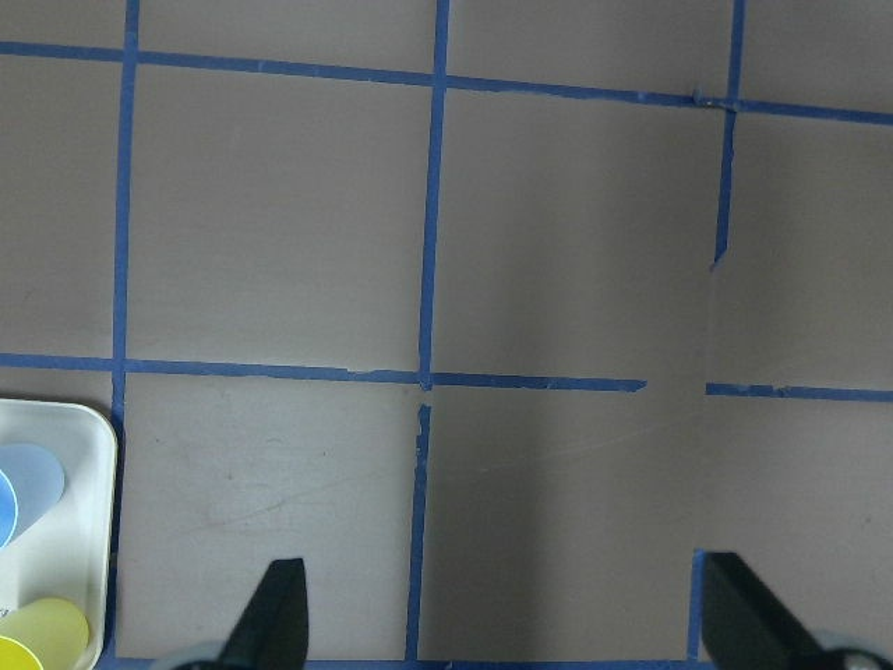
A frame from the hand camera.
how far sideways is the cup at pixel x=32, y=475 from the tool tip
Reply in plain English.
The horizontal offset in the image from the tool tip to the cup at pixel x=32, y=475 is 31.1 cm to the left.

After going 10 cm forward, am I still short of the cup at pixel x=32, y=475?
yes

